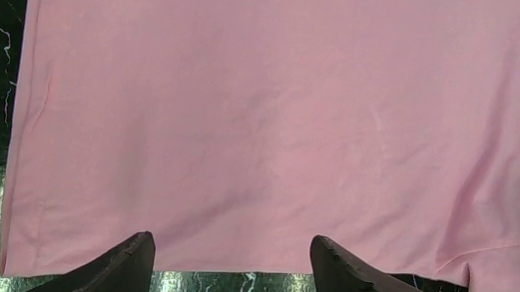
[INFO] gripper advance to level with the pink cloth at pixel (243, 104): 7.7 in
